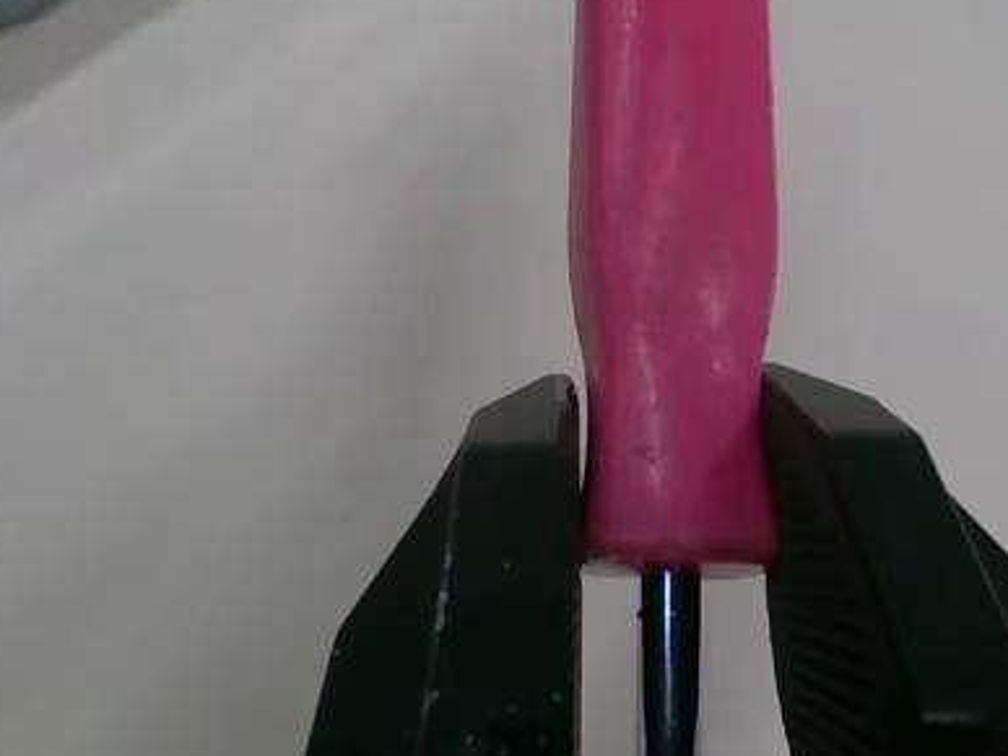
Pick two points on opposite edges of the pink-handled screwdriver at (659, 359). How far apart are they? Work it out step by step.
Real size ~ 1.7 cm
Endpoints: (585, 359), (762, 359)
Size in pixels = 762 - 585 = 177 px
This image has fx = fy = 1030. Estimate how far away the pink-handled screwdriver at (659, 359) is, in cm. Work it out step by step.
Distance = focal length * real size / size in pixels = 1030 * 1.7 / 177 = 9.9 cm
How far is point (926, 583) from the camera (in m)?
0.065
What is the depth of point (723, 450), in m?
0.091
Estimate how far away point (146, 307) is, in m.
0.163
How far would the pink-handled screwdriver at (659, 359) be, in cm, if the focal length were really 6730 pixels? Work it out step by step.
Distance = focal length * real size / size in pixels = 6730 * 1.7 / 177 = 64.6 cm
